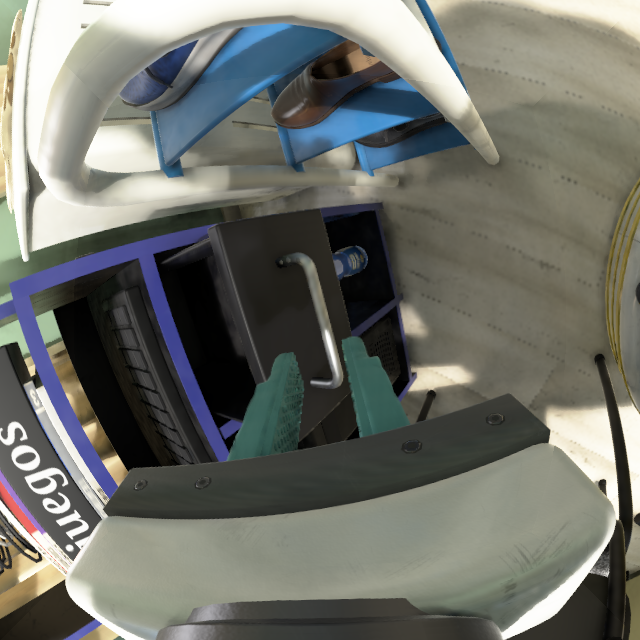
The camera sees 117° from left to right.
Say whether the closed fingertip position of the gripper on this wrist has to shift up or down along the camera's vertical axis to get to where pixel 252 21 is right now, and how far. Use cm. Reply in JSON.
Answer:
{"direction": "up", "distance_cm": 12.8}

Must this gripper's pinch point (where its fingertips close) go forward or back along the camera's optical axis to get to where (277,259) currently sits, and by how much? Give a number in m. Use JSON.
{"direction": "forward", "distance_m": 0.087}

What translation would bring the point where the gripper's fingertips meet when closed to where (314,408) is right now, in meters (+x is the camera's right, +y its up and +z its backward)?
(-0.007, -0.062, -0.120)

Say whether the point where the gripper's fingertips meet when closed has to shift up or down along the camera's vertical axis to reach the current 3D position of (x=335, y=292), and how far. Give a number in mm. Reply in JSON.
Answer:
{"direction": "up", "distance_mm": 56}

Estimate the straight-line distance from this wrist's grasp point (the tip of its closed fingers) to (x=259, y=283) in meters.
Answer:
0.105

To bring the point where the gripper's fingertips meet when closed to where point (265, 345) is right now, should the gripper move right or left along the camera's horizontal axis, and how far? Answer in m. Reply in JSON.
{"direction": "left", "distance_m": 0.047}

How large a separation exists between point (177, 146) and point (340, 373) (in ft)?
0.810

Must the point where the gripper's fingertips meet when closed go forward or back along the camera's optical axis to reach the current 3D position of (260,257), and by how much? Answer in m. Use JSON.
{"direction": "forward", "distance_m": 0.074}

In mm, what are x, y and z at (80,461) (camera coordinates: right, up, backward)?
(-262, -155, -248)

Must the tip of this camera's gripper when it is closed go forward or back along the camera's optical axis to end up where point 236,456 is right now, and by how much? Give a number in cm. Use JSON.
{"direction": "back", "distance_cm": 9.2}

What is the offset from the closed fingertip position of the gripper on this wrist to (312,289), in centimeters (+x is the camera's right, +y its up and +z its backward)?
(-0.8, 5.1, -7.5)

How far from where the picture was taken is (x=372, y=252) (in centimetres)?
73.7

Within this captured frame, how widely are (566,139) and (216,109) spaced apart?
0.658 meters

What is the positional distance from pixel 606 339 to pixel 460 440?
75.7cm

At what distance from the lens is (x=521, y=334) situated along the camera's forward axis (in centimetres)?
63.0

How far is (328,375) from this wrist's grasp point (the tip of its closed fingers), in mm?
144

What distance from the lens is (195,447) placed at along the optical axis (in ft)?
1.133

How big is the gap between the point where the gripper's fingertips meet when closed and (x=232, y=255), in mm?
116

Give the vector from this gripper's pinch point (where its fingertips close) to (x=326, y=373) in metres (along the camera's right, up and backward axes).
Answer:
(0.005, -0.030, -0.138)

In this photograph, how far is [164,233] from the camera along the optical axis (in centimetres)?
80.6
